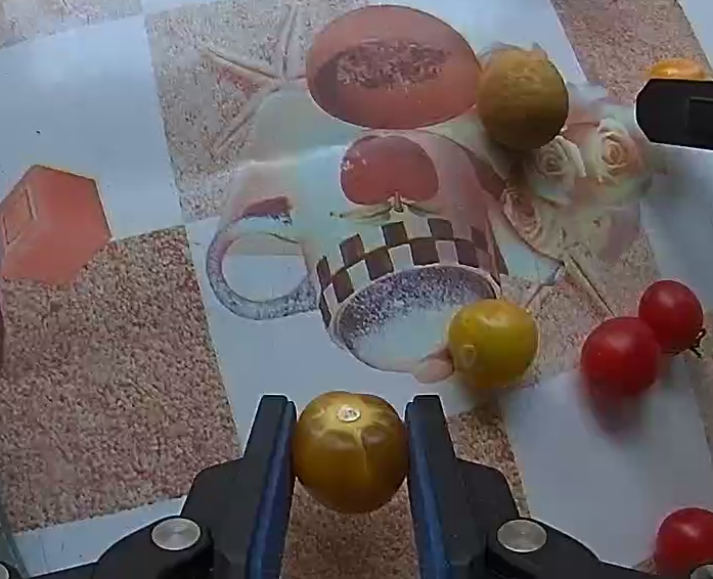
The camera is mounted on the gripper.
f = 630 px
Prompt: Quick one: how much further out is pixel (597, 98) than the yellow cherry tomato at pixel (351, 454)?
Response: 3.1 inches.

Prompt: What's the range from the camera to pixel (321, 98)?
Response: 6.5 inches.

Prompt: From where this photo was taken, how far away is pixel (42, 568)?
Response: 5.0 inches.

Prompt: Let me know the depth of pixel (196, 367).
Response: 5.7 inches.

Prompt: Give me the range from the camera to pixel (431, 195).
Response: 6.5 inches.

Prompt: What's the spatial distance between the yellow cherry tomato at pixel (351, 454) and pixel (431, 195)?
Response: 3.2 inches.

